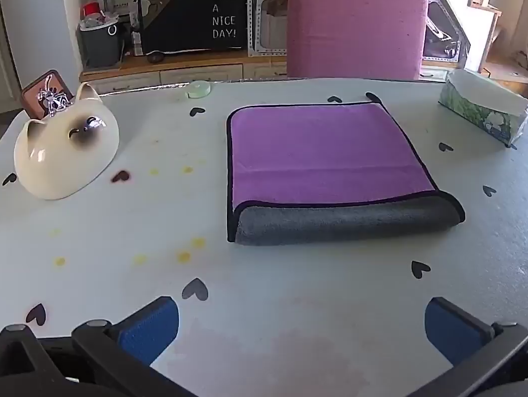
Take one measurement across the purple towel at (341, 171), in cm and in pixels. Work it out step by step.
Physical span ≈ 29.1 cm
Opposite edges: (228, 176), (426, 169)
Span in pixels = √((426 - 228)² + (176 - 169)²) = 198 px
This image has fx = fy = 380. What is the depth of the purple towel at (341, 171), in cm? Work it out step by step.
Depth = focal length · physical span / span in pixels = 380 · 29.1 / 198 = 55.8 cm
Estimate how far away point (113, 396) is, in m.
0.06
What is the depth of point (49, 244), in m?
0.40
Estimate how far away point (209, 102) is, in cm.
64.6
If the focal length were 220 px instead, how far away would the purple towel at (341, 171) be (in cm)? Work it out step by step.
Depth = focal length · physical span / span in pixels = 220 · 29.1 / 198 = 32.3 cm
